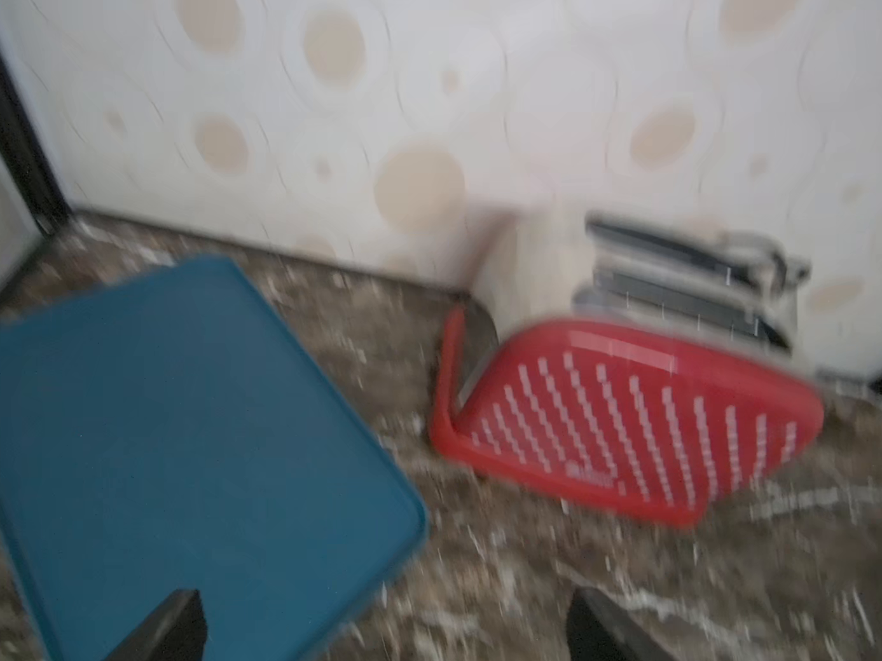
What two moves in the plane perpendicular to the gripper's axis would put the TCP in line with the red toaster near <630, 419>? 19 centimetres to the right; 9 centimetres down.
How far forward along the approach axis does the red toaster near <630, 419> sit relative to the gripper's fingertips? 22 centimetres.
